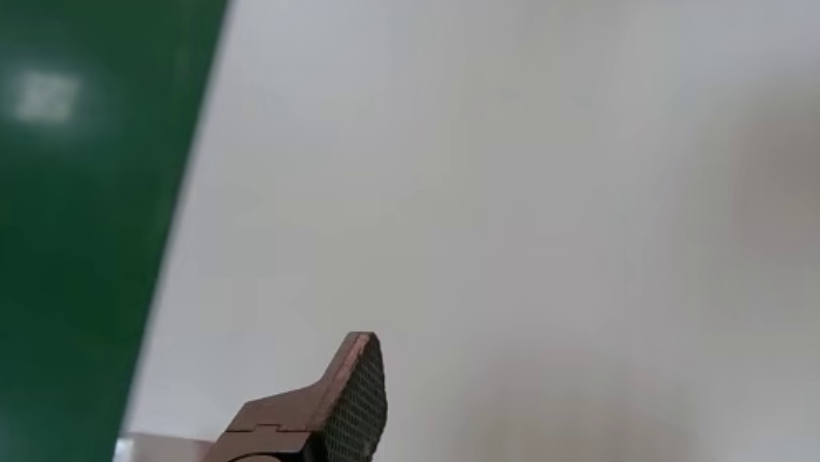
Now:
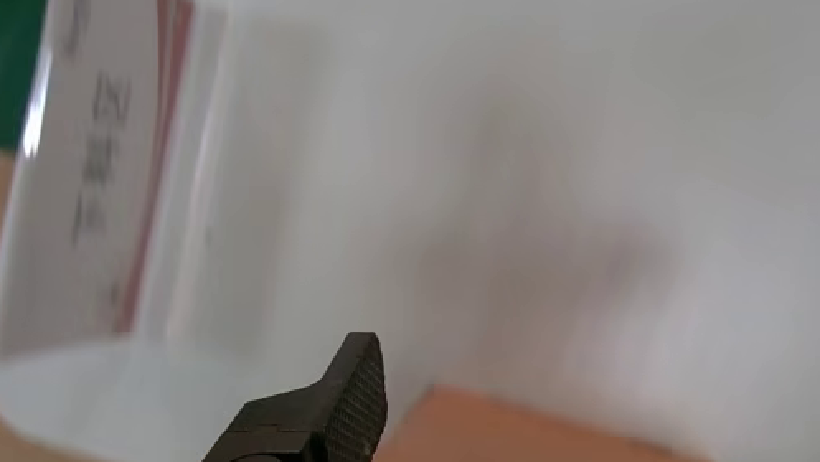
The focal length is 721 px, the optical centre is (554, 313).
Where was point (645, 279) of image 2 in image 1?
out of view
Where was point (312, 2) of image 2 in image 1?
hidden
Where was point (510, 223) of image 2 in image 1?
out of view
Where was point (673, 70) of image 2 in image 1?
[633, 414]
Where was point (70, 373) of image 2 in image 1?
out of view
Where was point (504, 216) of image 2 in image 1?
out of view
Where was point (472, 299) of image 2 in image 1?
out of view
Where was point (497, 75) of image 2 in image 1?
[479, 449]
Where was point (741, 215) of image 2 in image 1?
out of view
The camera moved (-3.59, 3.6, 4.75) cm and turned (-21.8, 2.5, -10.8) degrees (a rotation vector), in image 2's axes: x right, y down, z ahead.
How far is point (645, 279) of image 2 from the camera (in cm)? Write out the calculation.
In image 1: out of view, so can't triangulate
Depth ≈ 43.8 cm
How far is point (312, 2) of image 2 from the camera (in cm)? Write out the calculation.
In image 1: hidden, so can't triangulate
Depth ≈ 40.4 cm
